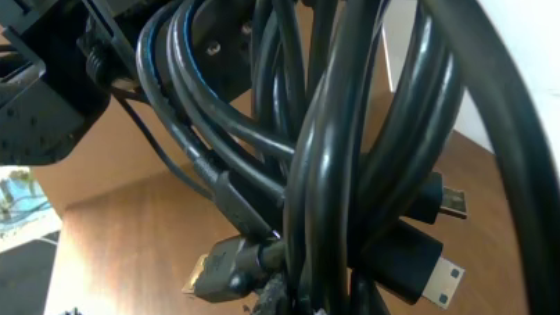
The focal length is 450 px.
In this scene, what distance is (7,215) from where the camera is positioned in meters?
2.620

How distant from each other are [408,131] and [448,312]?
546 millimetres

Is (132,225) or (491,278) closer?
(491,278)

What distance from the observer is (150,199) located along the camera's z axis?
96.9cm

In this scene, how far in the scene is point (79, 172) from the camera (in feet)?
3.284

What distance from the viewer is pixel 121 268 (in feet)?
2.612

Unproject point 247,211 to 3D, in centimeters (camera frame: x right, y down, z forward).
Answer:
(-0.9, 1.6, 13.7)

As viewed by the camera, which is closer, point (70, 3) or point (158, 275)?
point (70, 3)

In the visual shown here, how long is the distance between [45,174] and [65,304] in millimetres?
337

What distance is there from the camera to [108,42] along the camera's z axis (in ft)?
0.810

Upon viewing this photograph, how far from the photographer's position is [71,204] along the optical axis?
1.025 meters

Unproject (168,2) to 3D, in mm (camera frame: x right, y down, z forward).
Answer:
(-45, -64, 186)

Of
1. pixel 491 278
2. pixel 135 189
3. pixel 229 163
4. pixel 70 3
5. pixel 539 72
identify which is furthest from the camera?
pixel 135 189

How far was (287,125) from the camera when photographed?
0.412ft

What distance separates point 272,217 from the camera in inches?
5.24

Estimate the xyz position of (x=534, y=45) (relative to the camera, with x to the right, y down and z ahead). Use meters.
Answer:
(0.378, -0.166, 0.625)

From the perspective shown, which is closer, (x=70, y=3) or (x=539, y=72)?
(x=70, y=3)

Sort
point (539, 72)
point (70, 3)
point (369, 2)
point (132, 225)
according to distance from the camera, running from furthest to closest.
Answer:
1. point (132, 225)
2. point (539, 72)
3. point (70, 3)
4. point (369, 2)

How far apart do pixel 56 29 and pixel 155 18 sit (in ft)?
0.424

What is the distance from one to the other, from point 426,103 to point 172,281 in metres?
0.712

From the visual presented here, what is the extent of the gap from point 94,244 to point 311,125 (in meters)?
0.872

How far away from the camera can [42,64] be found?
27.4cm
